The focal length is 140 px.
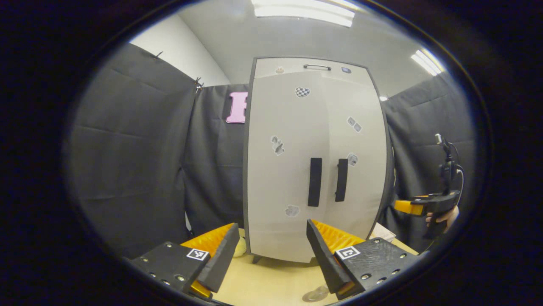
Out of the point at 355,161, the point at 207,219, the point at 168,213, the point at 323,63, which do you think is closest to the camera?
the point at 355,161

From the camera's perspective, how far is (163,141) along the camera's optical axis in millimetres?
735

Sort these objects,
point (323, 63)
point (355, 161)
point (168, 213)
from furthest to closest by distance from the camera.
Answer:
1. point (168, 213)
2. point (323, 63)
3. point (355, 161)

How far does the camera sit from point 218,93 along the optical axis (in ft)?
3.48

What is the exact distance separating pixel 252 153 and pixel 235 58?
8.141ft

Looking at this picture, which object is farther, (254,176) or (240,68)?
(240,68)

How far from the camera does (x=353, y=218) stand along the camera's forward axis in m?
0.35

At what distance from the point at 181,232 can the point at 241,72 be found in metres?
3.05

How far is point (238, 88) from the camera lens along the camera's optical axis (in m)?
1.08

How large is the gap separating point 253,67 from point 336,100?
38.8cm

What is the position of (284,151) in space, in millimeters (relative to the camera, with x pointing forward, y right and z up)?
(402, 42, 11)

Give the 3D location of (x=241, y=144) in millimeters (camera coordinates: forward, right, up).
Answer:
(1000, -219, 88)

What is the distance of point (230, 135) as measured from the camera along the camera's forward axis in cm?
100.4

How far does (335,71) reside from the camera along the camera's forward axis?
42.8cm

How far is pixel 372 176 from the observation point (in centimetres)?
35.1

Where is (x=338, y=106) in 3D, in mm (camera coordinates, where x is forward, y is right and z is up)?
(383, 223, 181)

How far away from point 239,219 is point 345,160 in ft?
3.03

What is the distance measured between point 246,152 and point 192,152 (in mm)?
733

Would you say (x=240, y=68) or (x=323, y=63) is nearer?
(x=323, y=63)

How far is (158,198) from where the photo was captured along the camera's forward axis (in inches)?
24.39

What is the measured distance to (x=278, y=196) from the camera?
0.40m

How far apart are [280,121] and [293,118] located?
43 mm

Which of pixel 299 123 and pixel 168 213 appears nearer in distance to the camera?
pixel 299 123
